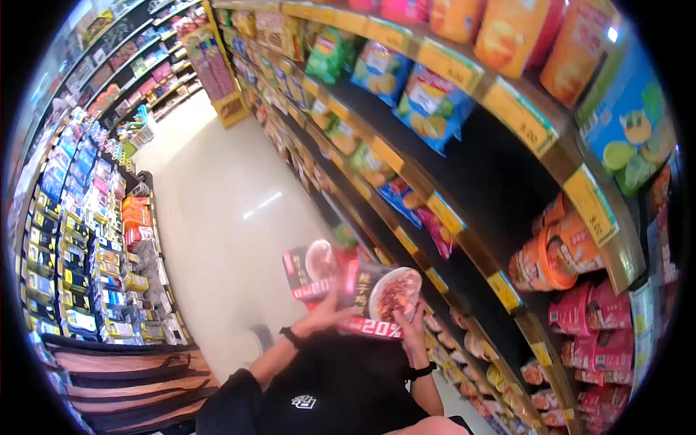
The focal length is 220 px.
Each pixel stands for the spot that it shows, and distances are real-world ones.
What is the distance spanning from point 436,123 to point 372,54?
0.234 m

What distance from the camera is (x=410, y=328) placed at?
1.323ft

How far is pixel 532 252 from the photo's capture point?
0.256 m

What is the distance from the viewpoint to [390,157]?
45.6 cm

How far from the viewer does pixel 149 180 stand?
5.979 feet

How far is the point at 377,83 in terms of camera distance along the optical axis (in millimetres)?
467

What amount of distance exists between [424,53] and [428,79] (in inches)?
6.09

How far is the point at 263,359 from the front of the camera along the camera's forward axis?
1.282 feet

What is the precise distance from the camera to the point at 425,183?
42.6cm

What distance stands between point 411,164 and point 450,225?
146 millimetres

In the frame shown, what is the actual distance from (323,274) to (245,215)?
1.903 meters

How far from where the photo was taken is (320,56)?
1.650ft

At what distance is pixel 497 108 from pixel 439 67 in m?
0.088

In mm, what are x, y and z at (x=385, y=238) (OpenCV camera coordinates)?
(156, 101, 856)

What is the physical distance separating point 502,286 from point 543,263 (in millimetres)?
124

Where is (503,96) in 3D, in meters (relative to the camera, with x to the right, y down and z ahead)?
(0.168, -0.124, 0.168)

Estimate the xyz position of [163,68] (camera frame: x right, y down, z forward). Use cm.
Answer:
(-286.4, -226.0, 200.4)

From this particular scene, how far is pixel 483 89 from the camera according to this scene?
0.603 ft
